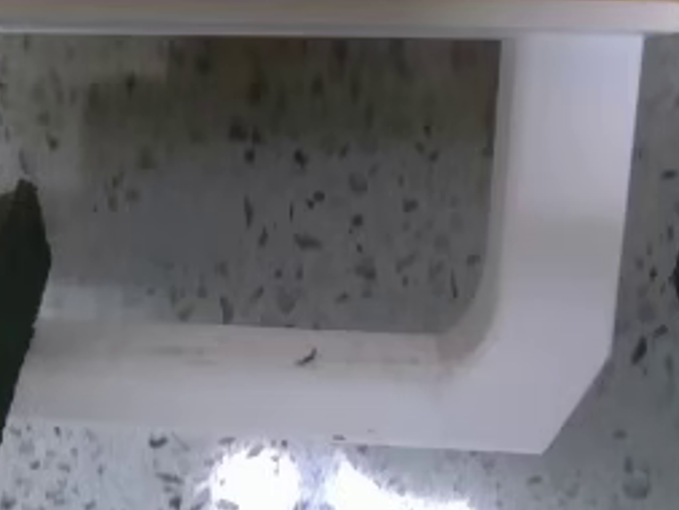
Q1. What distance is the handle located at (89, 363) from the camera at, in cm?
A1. 11.7

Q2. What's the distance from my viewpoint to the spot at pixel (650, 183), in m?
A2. 0.146

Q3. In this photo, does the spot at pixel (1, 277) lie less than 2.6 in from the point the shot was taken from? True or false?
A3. False

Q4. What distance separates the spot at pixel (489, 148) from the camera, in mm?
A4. 146

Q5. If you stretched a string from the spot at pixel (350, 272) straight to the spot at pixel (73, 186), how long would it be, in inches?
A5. 2.0

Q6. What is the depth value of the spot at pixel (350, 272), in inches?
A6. 5.9

